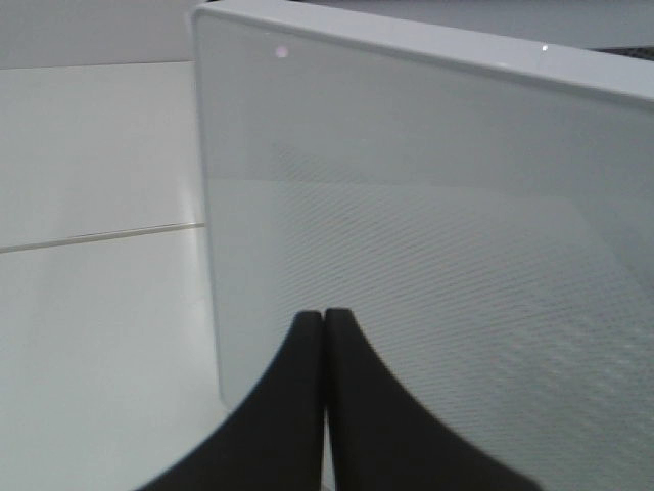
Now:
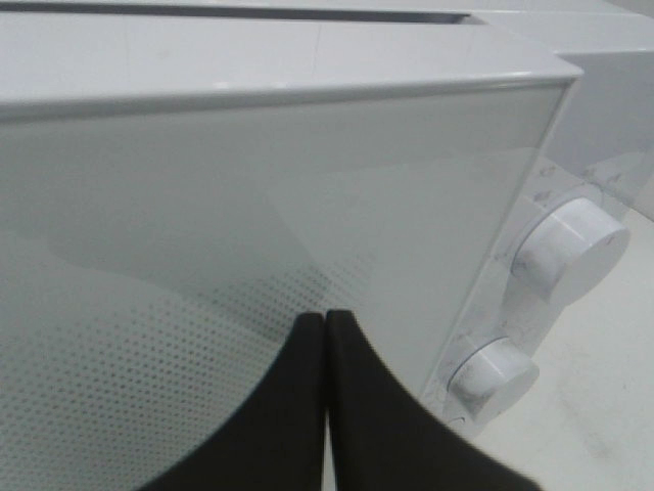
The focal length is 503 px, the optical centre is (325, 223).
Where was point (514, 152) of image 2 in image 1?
out of view
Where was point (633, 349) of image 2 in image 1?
out of view
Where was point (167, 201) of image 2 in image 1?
out of view
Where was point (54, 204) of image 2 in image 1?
out of view
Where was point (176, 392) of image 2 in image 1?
out of view
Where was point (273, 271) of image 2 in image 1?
out of view
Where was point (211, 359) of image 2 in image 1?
out of view
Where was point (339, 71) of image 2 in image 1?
out of view
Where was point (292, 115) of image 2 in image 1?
out of view
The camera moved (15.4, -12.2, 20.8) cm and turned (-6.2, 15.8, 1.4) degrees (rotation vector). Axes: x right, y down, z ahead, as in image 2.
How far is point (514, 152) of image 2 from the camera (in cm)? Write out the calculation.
Same point in image 1: out of view, so can't triangulate
Depth: about 12.8 cm
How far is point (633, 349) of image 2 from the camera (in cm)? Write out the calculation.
Same point in image 1: out of view, so can't triangulate
Depth: about 40.2 cm
